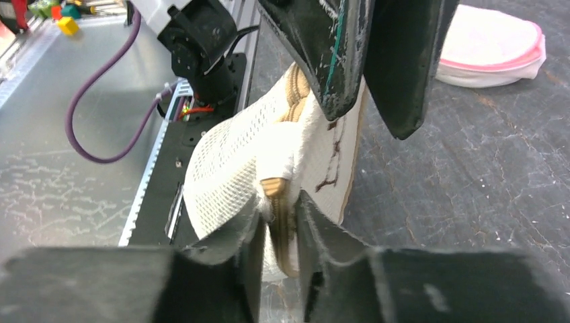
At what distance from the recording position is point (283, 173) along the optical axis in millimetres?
122

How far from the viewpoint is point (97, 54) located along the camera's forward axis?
58.2 centimetres

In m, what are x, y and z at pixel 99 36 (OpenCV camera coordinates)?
(-0.396, -0.271, 0.621)

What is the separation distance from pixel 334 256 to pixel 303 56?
3.31 inches

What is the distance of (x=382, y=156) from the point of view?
1.195 feet

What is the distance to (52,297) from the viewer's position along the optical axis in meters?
0.03

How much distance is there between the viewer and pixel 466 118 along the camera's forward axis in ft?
1.24

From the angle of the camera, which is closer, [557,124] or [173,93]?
[557,124]

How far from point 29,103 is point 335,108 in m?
0.64

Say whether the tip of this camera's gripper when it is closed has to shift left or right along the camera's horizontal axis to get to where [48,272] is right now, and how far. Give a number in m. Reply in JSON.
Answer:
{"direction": "left", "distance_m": 0.025}

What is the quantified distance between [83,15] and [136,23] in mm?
483

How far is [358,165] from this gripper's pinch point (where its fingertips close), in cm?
23.4

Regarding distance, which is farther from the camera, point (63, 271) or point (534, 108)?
point (534, 108)

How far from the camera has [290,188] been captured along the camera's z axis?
0.409 ft

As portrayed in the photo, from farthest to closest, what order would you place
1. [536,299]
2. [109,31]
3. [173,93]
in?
[109,31] > [173,93] > [536,299]

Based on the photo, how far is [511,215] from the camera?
0.30 m

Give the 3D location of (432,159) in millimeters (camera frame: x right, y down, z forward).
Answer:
(181, -3, 352)

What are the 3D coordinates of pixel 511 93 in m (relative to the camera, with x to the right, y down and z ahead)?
(0.309, -0.094, 0.390)

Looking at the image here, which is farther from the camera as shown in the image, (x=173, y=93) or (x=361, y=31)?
(x=173, y=93)

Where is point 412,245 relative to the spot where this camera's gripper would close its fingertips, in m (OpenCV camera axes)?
(0.136, 0.070, 0.152)

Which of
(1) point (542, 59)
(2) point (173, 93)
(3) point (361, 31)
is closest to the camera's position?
(3) point (361, 31)

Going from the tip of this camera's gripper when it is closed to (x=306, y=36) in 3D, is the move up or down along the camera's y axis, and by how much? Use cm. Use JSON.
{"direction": "up", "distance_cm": 7.0}

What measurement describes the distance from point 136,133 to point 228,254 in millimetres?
435

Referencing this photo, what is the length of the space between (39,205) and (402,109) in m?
0.48

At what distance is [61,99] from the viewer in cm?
51.6

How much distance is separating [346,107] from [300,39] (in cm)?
4.3

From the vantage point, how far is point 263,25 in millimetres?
559
